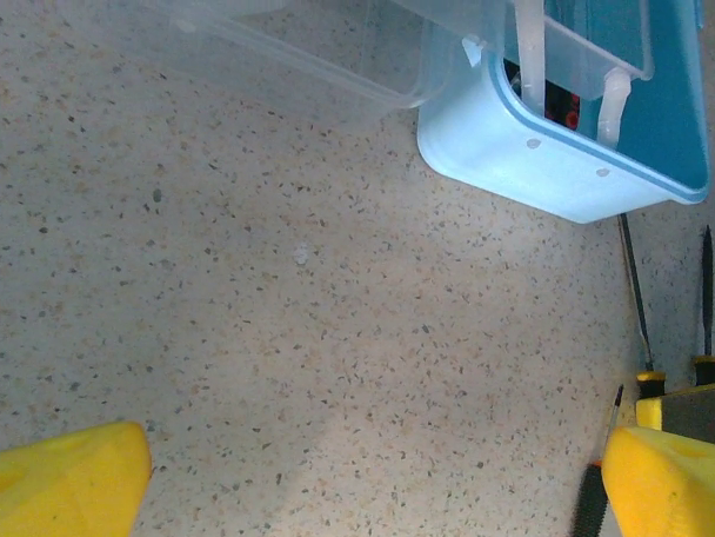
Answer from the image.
**Question:** How far forward along the approach axis does the thin screwdriver seen at x=592, y=497 sit relative to the gripper's fingertips? Report lengths in centimeters. Tell me briefly.
**Answer:** Estimated 10.3cm.

**Question:** Distance between end-effector fingertips and the thin shaft seen at x=648, y=364? Report lengths in centimeters. Tell me briefly.
**Answer:** 28.0cm.

**Question:** In the robot's wrist image, does the tool tip move up or down to aim at the thin screwdriver seen at x=592, y=497? Answer in a sentence.
**Answer:** Head down to aim at the thin screwdriver seen at x=592, y=497.

**Question:** How far does the thin screwdriver seen at x=592, y=497 sit to either side of the jaws? Report lengths in centimeters. Tell me briefly.
**Answer:** Maybe 12.0cm to the right.

